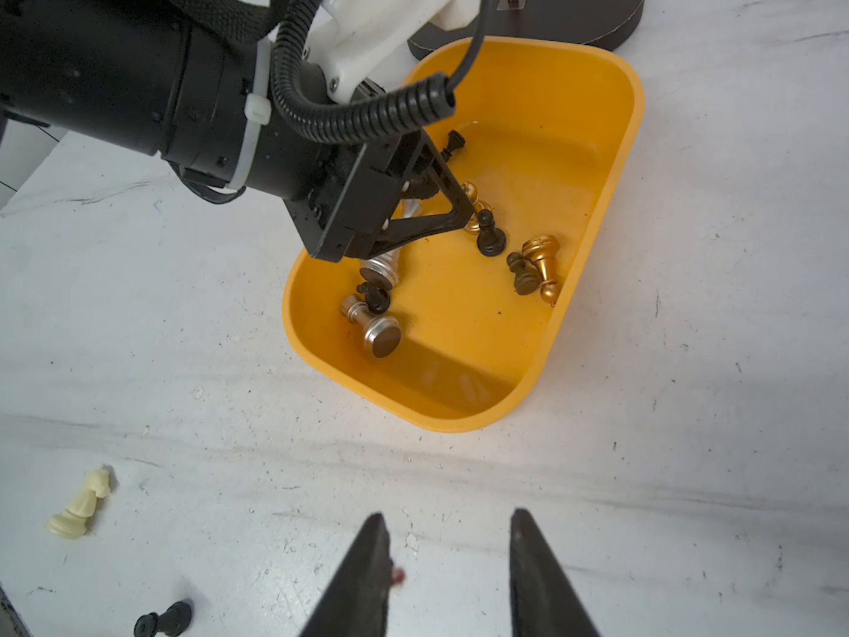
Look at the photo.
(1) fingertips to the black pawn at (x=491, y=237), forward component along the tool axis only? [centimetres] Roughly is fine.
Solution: I'd say 22 cm.
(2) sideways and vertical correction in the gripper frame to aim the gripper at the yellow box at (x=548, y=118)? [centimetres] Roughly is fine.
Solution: You'd move 8 cm to the right and 7 cm up.
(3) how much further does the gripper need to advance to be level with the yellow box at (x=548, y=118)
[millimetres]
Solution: Looks like 275 mm.
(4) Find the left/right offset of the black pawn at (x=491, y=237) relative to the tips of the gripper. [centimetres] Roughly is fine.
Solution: 3 cm to the right, approximately.
